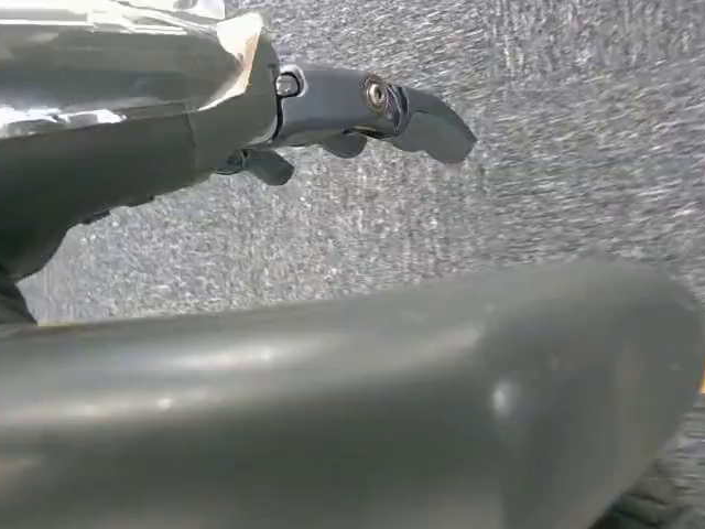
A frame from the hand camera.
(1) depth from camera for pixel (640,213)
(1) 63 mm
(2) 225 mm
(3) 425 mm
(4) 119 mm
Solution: 3
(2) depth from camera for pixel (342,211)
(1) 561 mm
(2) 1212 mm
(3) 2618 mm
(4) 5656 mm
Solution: 1
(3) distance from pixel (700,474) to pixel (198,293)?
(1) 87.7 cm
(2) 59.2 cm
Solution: 2
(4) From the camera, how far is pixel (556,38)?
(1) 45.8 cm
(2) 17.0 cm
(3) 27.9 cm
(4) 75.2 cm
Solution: 1
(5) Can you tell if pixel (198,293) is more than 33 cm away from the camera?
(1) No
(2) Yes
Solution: 2
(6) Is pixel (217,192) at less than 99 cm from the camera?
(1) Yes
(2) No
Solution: 1
